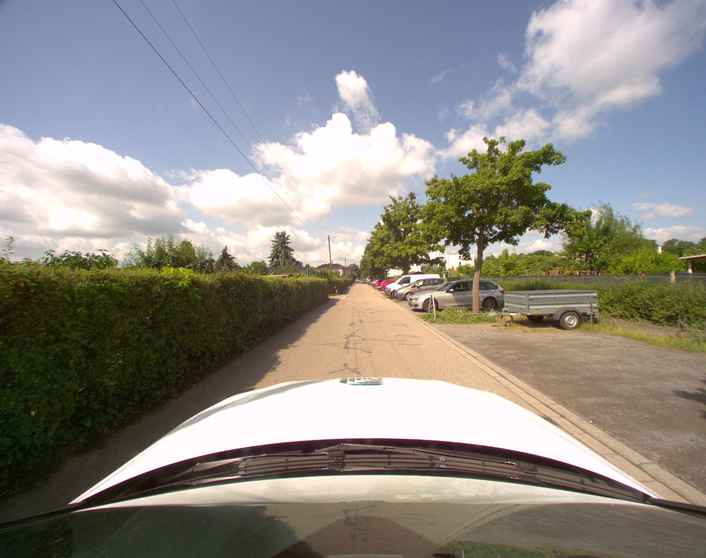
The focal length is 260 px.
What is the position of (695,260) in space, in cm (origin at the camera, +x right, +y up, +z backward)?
(1250, 60, -978)

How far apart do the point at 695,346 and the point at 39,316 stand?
995 cm

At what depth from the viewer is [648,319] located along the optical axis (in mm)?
8365

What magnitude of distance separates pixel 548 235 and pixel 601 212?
830cm

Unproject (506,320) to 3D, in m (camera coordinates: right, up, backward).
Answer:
(4.96, -1.43, -8.82)

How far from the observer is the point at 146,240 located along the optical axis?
10057 millimetres

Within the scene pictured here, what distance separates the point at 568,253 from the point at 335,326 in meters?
14.6

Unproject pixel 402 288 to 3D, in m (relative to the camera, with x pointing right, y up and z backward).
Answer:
(3.30, -0.83, -19.28)

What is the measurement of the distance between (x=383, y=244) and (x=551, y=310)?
16.8 metres

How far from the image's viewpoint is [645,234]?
2869 centimetres

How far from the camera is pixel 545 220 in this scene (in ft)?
27.3

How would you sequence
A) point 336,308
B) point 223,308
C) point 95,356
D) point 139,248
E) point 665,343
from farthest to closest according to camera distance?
point 336,308 → point 139,248 → point 665,343 → point 223,308 → point 95,356

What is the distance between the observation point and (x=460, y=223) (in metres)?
11.3

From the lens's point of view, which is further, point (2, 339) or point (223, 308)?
point (223, 308)

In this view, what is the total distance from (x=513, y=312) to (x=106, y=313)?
9.06m

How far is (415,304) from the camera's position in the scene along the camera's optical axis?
40.9 ft

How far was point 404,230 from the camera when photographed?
24443 millimetres

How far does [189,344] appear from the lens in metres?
4.05

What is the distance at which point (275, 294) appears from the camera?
821 cm

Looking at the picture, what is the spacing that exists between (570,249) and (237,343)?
17.8 meters

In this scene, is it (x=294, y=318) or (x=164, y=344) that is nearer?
(x=164, y=344)

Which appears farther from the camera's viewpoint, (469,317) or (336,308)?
(336,308)

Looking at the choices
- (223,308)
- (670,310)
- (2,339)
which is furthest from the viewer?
(670,310)
